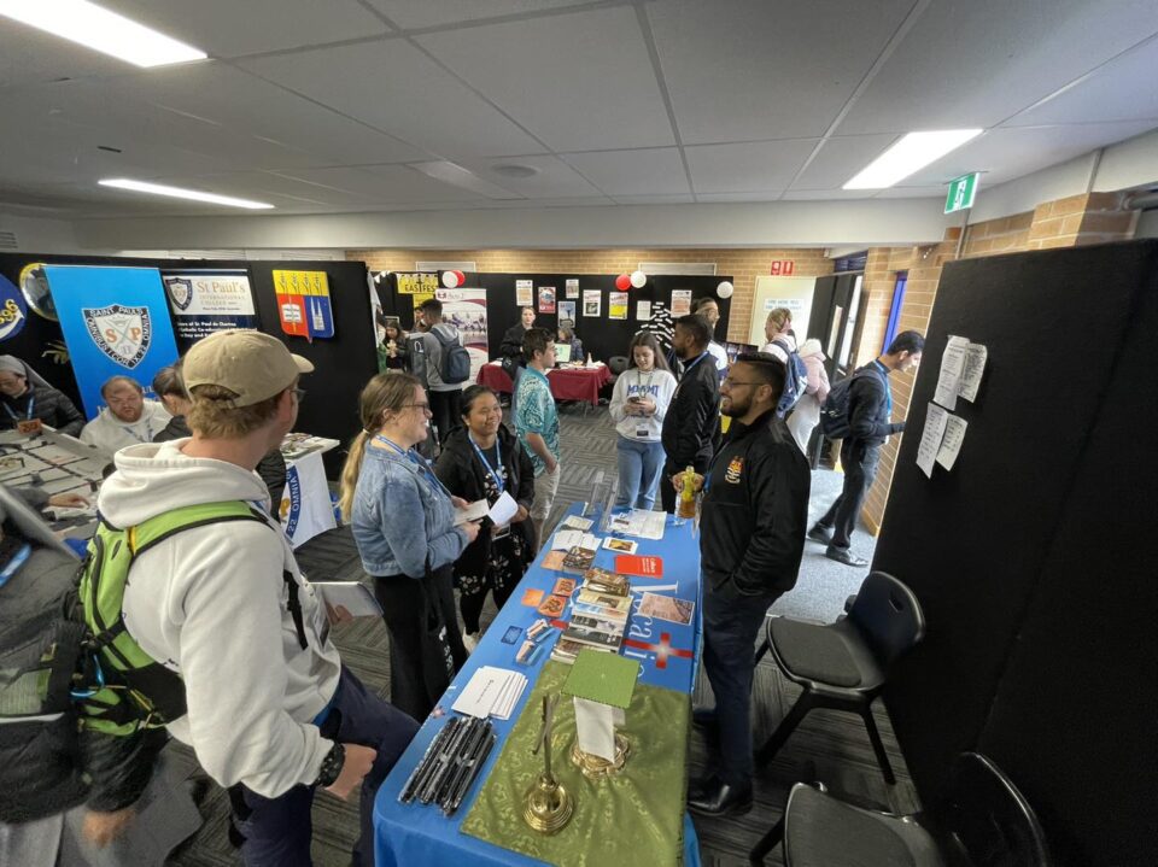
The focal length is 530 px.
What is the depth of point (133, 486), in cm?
100.8
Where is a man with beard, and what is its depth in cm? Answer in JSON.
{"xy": [746, 562], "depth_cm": 163.0}
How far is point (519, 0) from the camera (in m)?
1.351
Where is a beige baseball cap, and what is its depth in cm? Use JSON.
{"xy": [243, 364], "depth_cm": 108.0}
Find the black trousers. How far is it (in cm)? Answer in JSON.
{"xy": [420, 638], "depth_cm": 177.2}
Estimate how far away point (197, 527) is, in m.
0.980
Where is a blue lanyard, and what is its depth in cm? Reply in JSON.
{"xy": [416, 463], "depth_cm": 174.3}
